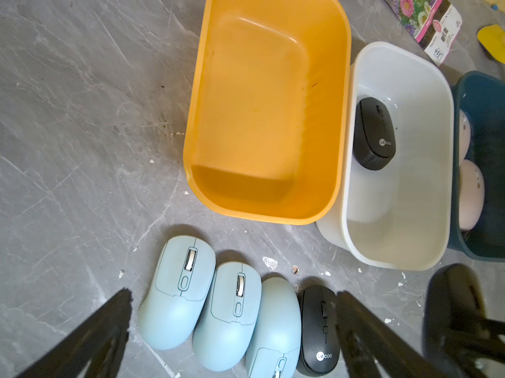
Operator: After a left-right flip of the picture, where would the black mouse at pixel (x=319, y=351) sit relative to the light blue mouse at pixel (x=172, y=305): right or left?
Robot: left
Operator: If the camera were rotated 180 degrees about its viewing axis, would the light blue mouse at pixel (x=172, y=305) appear to the left of the gripper?
Robot: no
